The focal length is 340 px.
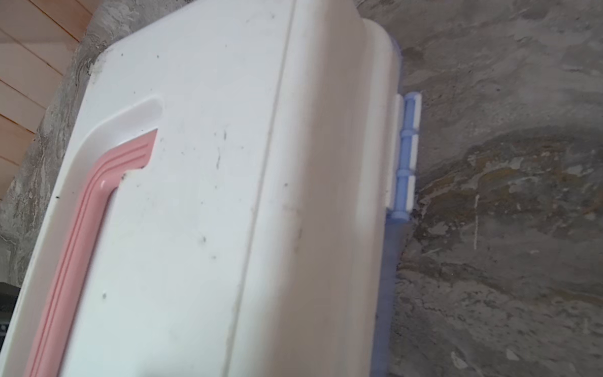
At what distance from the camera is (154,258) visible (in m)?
0.099

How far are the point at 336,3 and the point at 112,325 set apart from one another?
0.398 feet

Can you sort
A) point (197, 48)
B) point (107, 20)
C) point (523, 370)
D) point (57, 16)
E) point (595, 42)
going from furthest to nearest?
point (57, 16) > point (107, 20) > point (595, 42) > point (523, 370) > point (197, 48)

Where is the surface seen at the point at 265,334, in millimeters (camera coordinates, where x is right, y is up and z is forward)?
(-9, -33, 80)

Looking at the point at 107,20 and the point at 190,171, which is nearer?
the point at 190,171

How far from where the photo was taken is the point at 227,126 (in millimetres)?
106

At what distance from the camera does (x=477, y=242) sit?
19.1 centimetres

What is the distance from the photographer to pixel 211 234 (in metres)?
0.093

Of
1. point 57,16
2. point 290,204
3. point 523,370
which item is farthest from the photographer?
point 57,16

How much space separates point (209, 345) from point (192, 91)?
0.082 m

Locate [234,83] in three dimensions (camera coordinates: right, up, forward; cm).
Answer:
(-2.3, 3.2, 11.1)

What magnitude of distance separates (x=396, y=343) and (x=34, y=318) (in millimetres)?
174

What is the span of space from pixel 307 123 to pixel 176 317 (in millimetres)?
63

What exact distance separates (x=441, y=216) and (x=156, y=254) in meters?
0.154

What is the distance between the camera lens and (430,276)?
192mm

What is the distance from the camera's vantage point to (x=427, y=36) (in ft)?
0.811

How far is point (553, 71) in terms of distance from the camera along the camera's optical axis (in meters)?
0.210

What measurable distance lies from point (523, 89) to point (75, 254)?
0.231m

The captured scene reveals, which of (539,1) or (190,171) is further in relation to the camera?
(539,1)

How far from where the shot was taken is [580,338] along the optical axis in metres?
0.164

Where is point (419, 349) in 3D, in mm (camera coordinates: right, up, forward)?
(54, -74, 180)

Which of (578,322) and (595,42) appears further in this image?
(595,42)

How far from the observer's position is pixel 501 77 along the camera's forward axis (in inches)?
8.63
